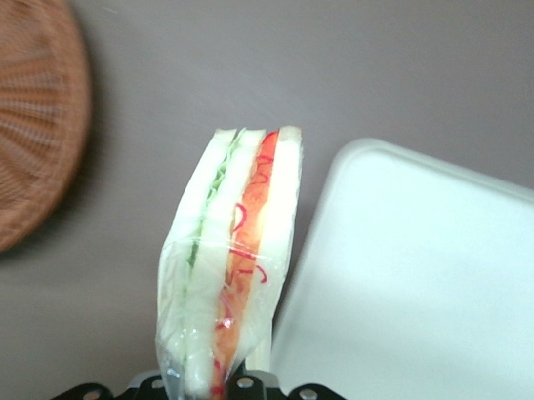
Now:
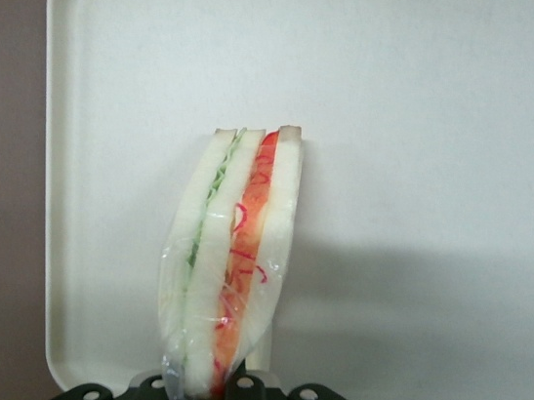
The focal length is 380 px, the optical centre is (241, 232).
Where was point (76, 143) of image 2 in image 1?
[319, 243]
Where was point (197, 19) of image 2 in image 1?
[415, 193]
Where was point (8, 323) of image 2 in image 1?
hidden
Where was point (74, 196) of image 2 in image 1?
[307, 273]
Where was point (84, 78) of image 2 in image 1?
[336, 207]
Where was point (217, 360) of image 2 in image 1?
moved
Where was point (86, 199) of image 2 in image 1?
[314, 277]
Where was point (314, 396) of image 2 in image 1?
on the gripper
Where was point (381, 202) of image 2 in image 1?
[490, 321]
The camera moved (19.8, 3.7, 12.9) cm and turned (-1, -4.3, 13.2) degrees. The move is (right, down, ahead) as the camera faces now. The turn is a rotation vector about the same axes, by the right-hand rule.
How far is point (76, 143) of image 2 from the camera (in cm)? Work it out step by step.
Same point in image 1: (319, 243)
Lens distortion: small
Corrected for the turn = (319, 243) rotated by (1, 4.3, -13.2) degrees = (349, 215)
Parallax in x = 349 - 76 = 273 px
Pixels from centre = 349 - 241 = 108 px
Depth = (focal length * move right - pixels from centre * move ahead) / parallax = (380 * 19.8 - 108 * 12.9) / 273 = (7524 - 1393.2) / 273 = 6130.8 / 273 = 22.5 cm
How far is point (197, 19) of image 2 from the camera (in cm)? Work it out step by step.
Same point in image 1: (415, 193)
Lens distortion: small
Corrected for the turn = (415, 193) rotated by (1, 4.3, -13.2) degrees = (436, 141)
Parallax in x = 436 - 197 = 239 px
Pixels from centre = 436 - 241 = 195 px
Depth = (focal length * move right - pixels from centre * move ahead) / parallax = (380 * 19.8 - 195 * 12.9) / 239 = (7524 - 2515.5) / 239 = 5008.5 / 239 = 21.0 cm
